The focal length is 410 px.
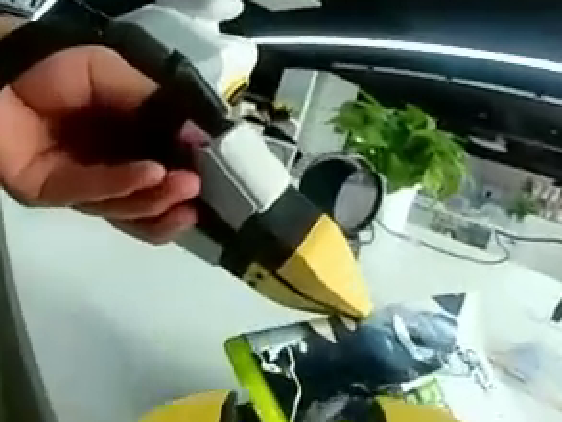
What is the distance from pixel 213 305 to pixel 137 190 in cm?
16.0

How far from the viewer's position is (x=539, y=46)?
10.373 ft

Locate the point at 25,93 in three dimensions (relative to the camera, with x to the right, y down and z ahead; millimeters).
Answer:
(-111, -49, 144)

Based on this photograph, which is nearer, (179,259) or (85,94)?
(85,94)

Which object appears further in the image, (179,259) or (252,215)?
(179,259)

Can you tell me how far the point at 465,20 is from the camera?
3.351 meters

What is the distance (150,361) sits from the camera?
7.90 inches

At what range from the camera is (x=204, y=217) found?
0.589 ft

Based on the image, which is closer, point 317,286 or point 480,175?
point 317,286

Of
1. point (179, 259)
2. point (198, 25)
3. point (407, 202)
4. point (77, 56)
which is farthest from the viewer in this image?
point (407, 202)

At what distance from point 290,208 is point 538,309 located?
0.557 m

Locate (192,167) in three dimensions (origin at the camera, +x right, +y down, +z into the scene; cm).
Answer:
(-3.6, -1.7, 16.1)

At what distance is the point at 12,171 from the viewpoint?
14.8 cm

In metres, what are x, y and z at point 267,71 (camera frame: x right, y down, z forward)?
(-0.221, -2.058, 5.793)

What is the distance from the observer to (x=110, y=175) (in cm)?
15.0

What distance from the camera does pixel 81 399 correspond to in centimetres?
15.2

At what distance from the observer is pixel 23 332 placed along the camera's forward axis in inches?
7.18

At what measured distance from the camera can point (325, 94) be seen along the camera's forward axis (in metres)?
5.487

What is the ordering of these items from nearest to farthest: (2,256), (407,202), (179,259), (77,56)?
(77,56)
(2,256)
(179,259)
(407,202)

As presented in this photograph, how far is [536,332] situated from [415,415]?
0.444 meters

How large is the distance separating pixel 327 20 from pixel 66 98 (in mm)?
4891

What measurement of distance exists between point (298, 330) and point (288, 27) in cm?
526.4

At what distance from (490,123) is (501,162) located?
1.788 feet
